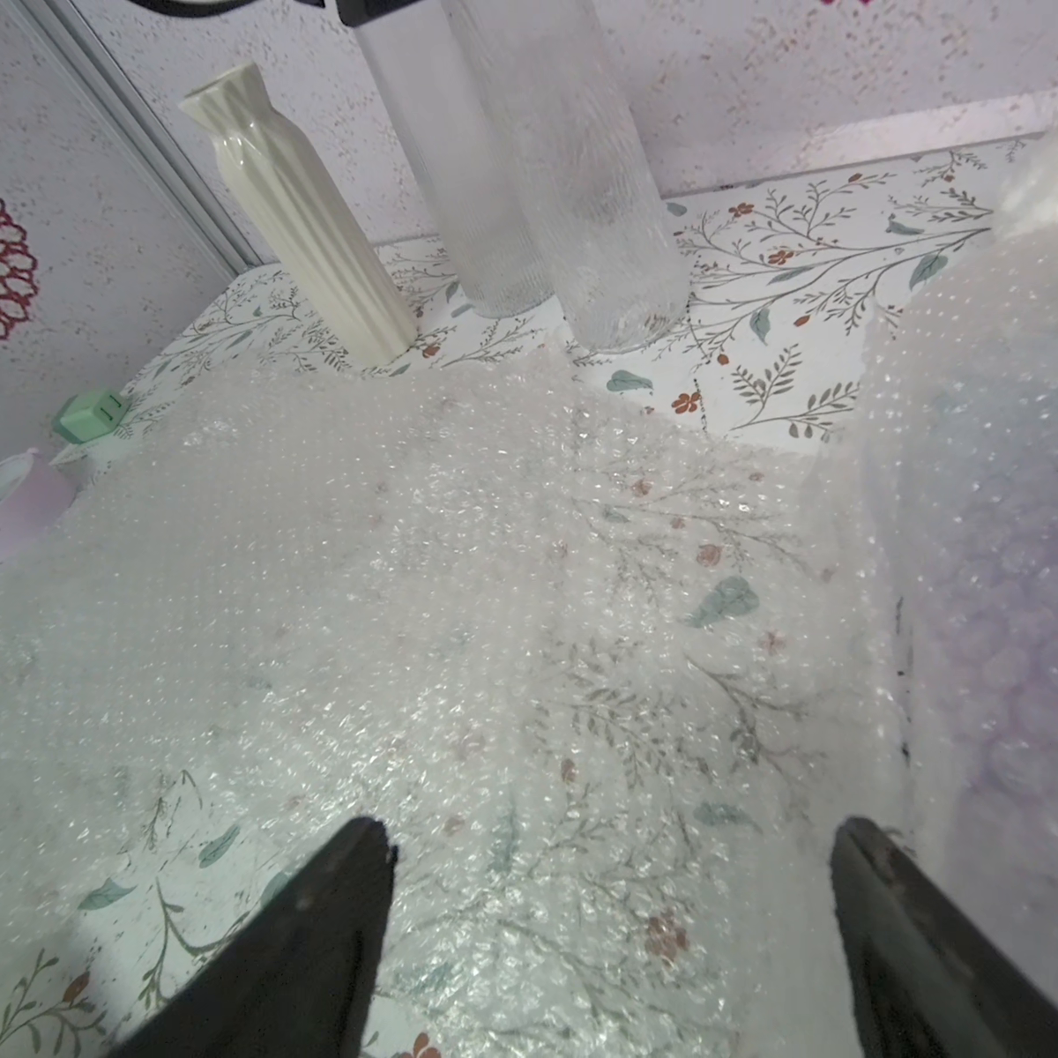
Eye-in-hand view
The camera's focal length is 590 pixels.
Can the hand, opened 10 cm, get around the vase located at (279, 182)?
yep
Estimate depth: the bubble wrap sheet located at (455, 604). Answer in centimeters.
approximately 30.1 cm
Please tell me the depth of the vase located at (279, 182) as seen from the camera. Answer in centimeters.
approximately 37.7 cm
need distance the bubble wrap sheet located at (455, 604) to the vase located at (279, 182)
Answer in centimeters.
approximately 28.5 cm
